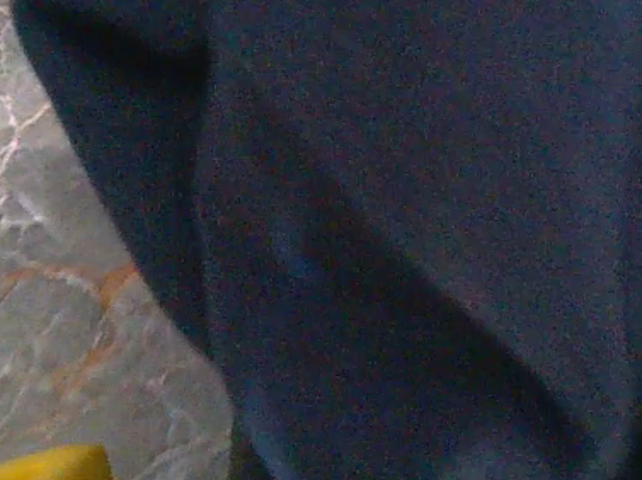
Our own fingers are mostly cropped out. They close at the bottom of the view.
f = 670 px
Prompt: how far to strafe and how far to raise or lower to aim at the dark t-shirt at <593, 74>
Measure in centimetres.
Response: right: 3.1, up: 5.0

Prompt: How far ahead of the fingertips is the dark t-shirt at <593, 74>, measured along the gripper's pointing direction in centimetres? Leave out the unit.
Response: 3.0

